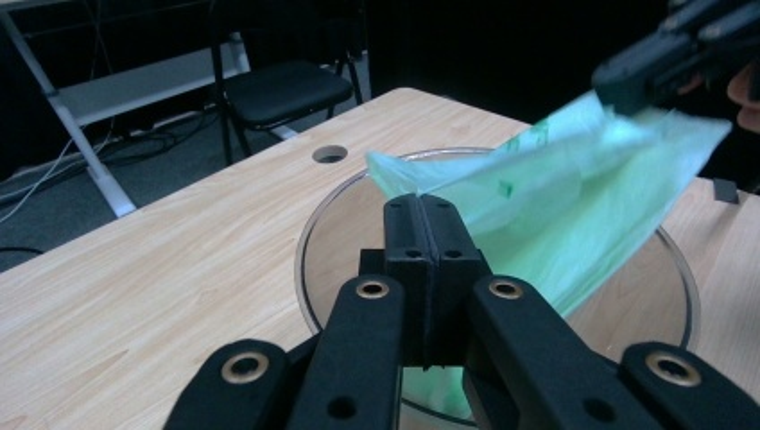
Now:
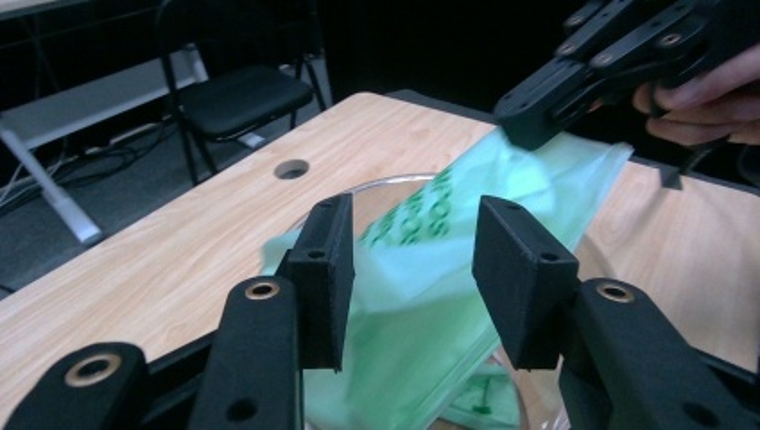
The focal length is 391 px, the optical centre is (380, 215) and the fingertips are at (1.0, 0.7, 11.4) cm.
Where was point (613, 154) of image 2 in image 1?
[705, 131]
